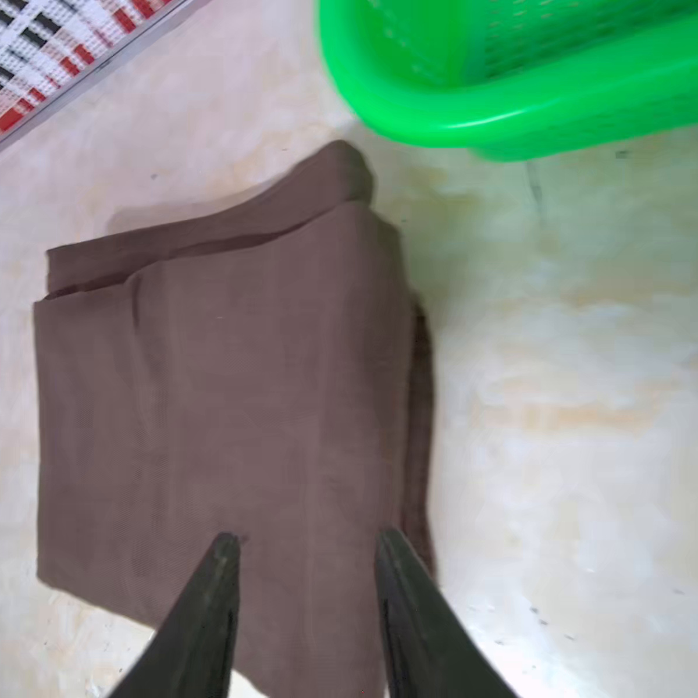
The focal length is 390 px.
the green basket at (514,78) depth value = 11.3 centimetres.
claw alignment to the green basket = 6.1 centimetres to the right / 10.2 centimetres up.
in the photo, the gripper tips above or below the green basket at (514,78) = Below.
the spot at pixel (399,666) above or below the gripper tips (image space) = Below.
